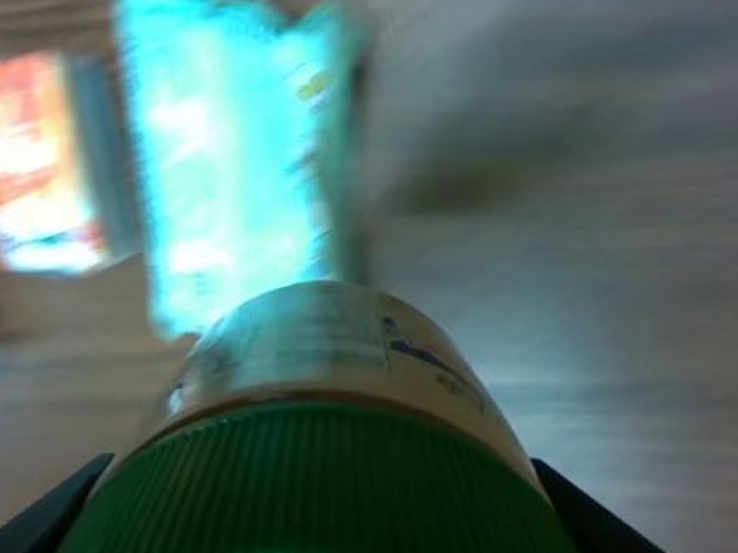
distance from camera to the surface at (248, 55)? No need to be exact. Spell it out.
six inches
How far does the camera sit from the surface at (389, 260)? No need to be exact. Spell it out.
eight inches
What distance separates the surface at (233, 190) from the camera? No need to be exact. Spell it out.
seven inches
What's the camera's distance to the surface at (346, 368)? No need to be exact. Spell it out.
three inches
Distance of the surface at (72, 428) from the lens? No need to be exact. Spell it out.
eleven inches
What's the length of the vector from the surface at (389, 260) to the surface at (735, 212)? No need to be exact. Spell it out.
four inches
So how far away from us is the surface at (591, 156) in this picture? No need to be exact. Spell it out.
six inches
